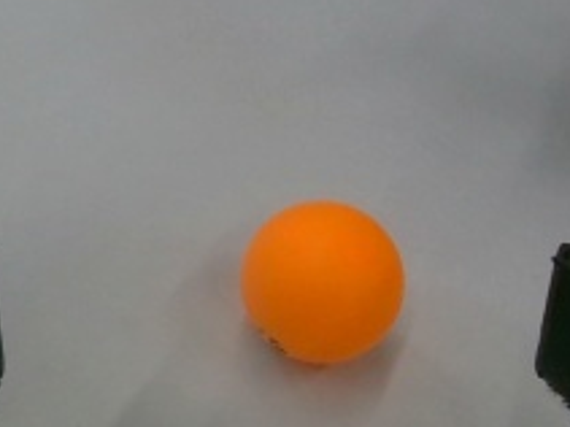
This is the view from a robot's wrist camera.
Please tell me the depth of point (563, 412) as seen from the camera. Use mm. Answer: approx. 160 mm
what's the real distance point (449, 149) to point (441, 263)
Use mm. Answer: approx. 63 mm
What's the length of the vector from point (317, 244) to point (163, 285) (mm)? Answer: approx. 53 mm
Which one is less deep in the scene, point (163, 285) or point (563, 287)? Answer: point (563, 287)
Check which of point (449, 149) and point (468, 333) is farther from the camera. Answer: point (449, 149)
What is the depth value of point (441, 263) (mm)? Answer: approx. 192 mm
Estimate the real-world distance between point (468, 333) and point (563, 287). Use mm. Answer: approx. 92 mm
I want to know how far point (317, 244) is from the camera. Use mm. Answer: approx. 136 mm
